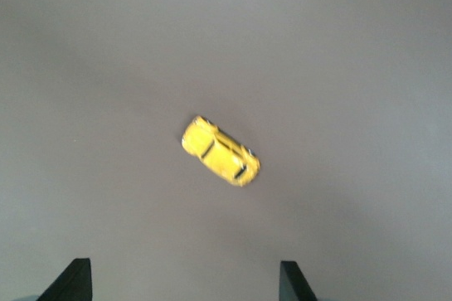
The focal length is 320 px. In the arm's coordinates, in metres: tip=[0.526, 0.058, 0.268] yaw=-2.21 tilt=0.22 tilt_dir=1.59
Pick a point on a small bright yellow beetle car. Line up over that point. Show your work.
Small bright yellow beetle car: pixel (204, 141)
Where the gripper would land: (233, 149)
Offset right in the picture ≈ -0.036 m
Offset up in the picture ≈ 0.010 m
Picture right, in the arm's axes = (cos(yaw), sin(yaw)) = (cos(-2.21), sin(-2.21)) = (-0.597, -0.803)
Picture up, in the arm's axes = (-sin(yaw), cos(yaw)) = (0.803, -0.597)
Move = offset right · picture right + offset up · picture up = -0.036 · (-0.597, -0.803) + 0.010 · (0.803, -0.597) = (0.030, 0.023) m
Target = tip + move = (0.526, 0.058) + (0.030, 0.023) = (0.556, 0.081) m
Distance to move = √(0.030² + 0.023²) = 0.038 m
Lined up before moving (within 0.02 m)? 0.038 ≥ 0.02, so no
